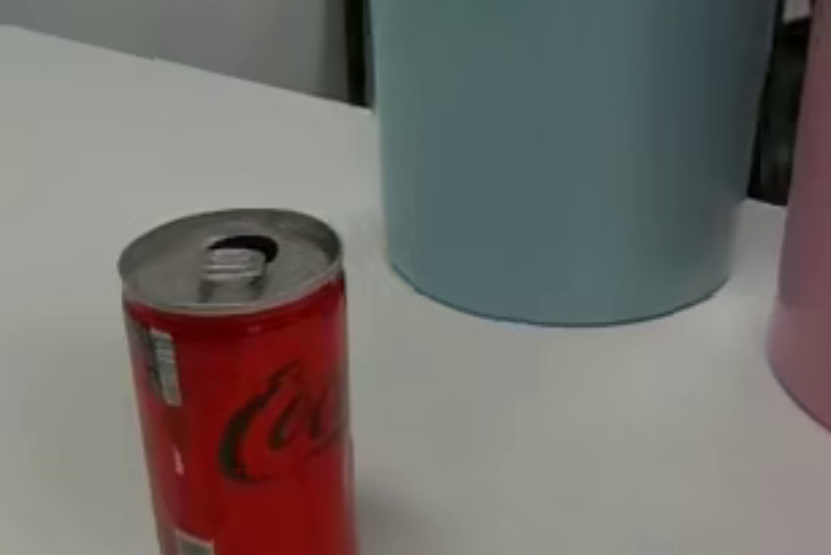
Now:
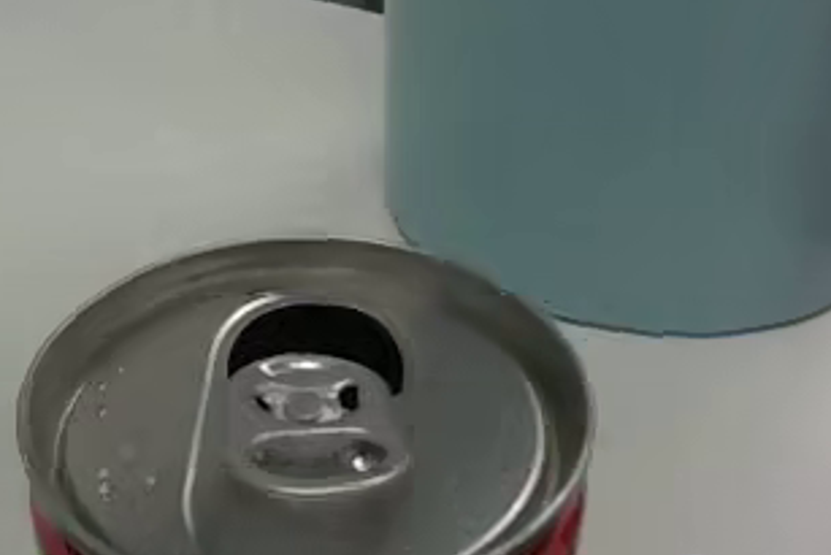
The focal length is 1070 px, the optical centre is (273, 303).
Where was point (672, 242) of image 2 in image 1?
[548, 259]
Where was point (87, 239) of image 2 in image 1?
hidden
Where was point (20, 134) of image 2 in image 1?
[134, 201]
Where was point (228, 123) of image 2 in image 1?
[281, 195]
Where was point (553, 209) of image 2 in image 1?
[472, 239]
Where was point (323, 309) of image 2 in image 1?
[249, 232]
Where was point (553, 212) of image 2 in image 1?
[472, 241]
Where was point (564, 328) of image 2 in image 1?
[485, 321]
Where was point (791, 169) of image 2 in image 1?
[620, 210]
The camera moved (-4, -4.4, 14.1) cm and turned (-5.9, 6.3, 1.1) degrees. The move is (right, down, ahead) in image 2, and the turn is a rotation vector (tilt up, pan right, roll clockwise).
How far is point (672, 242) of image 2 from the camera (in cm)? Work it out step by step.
Match in image 1: (548, 259)
Lens distortion: small
Without the rotation = (548, 259) rotated by (5.9, -6.3, -1.1) degrees = (426, 146)
Parallax in x = 426 − 672 = -246 px
Pixels from centre = 426 − 273 = 153 px
Depth = (focal length × move right − pixels from centre × move ahead) / parallax = (1070 × (-4) − 153 × 14.1) / (-246) = (-4280 − 2157.3) / (-246) = -6437.3 / (-246) = 26.2 cm
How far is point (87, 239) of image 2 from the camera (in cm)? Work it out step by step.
Match in image 1: hidden, so can't triangulate
Depth ≈ 32.3 cm
